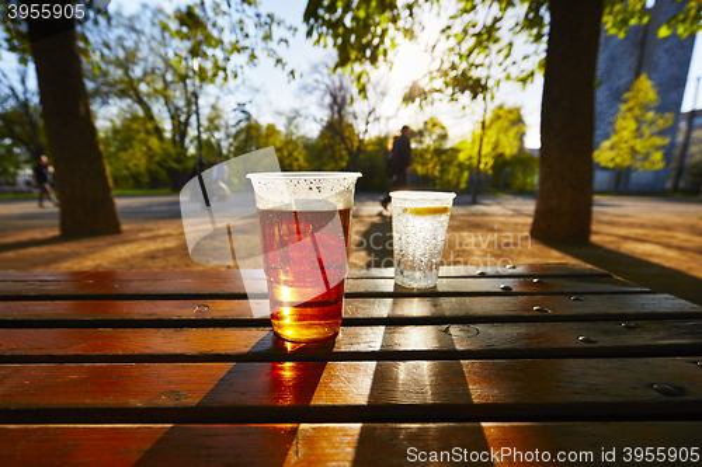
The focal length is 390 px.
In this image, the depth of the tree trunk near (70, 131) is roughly 3.43 meters.
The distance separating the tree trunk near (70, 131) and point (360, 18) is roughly 2.68 meters.
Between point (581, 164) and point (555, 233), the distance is 0.60 meters.
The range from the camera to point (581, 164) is 3.18 meters.
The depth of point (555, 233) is 3.34 meters.
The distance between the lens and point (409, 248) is 1.35 meters.
